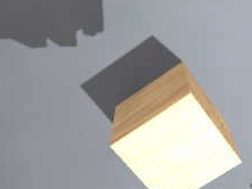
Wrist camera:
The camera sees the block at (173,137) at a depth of 17 centimetres.
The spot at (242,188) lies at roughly 23 centimetres from the camera.
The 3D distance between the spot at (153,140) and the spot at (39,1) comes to 8 centimetres.
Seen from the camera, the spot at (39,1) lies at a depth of 20 centimetres.
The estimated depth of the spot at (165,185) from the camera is 18 centimetres.
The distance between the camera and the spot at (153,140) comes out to 17 centimetres.
